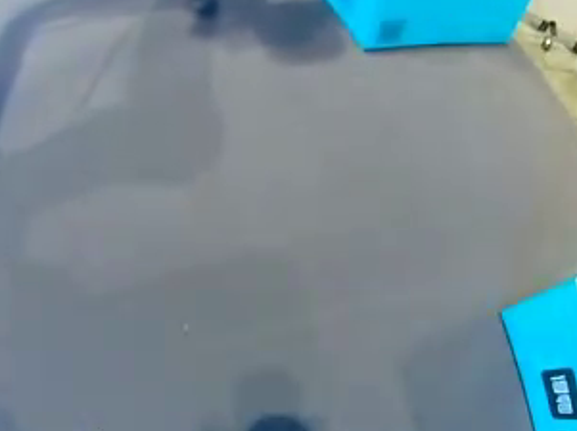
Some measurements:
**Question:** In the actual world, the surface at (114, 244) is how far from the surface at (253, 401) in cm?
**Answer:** About 23.4 cm

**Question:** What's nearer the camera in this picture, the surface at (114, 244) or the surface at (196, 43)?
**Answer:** The surface at (114, 244)

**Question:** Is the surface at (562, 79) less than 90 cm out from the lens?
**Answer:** Nope

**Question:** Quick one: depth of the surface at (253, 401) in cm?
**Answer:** About 36.5 cm

